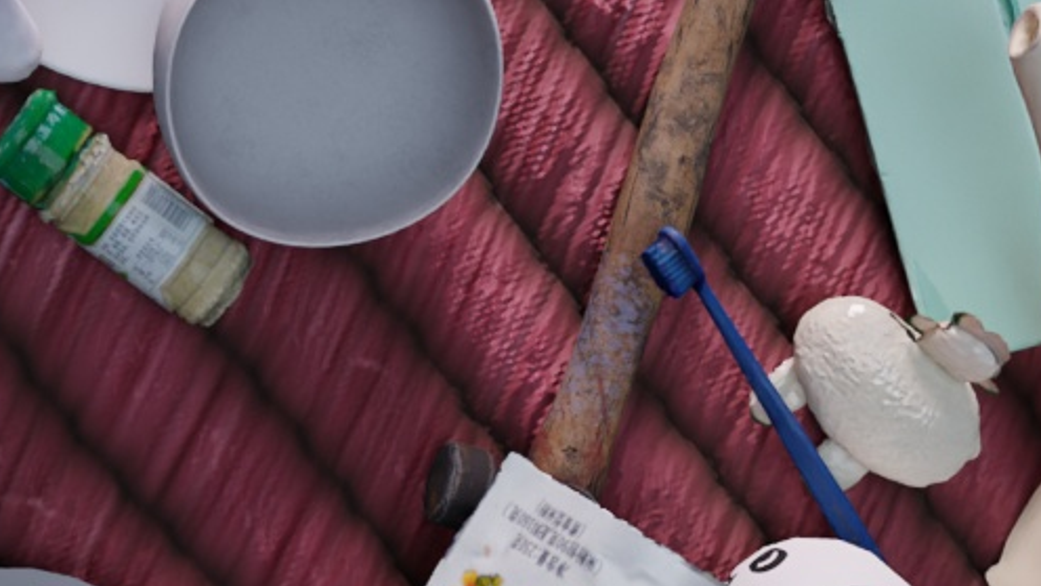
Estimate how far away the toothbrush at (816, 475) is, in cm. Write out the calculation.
Edges: (661, 228), (861, 549)
Actual size across the view ~ 15.1 cm
Size in pixels = sqrt((861 - 661)**2 + (549 - 228)**2) = 378 px
Focal length ~ 1930 px
Distance = focal length * actual size / size in pixels = 1930 * 15.1 / 378 = 77.1 cm
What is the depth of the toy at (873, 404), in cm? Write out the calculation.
Edges: (768, 372), (999, 372)
Actual size across the view ~ 9.4 cm
Size in pixels = 999 - 768 = 231 px
Distance = focal length * actual size / size in pixels = 1930 * 9.4 / 231 = 78.5 cm
